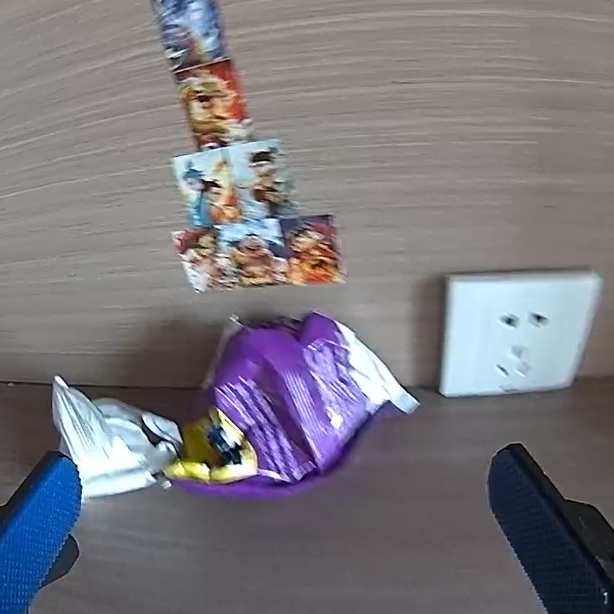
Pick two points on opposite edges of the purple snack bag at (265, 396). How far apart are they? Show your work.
True span ≈ 8.2 cm
Edges: (225, 340), (319, 473)
Span in pixels = √((319 − 225)² + (473 − 340)²) = 163 px
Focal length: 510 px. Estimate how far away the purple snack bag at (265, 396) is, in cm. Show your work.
Depth = focal length × true span / span in pixels = 510 × 8.2 / 163 = 25.7 cm
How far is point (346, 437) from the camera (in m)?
0.264
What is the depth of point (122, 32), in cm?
19.1
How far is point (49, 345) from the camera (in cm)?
33.3
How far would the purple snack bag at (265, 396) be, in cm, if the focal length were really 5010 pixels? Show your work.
Depth = focal length × true span / span in pixels = 5010 × 8.2 / 163 = 252.0 cm
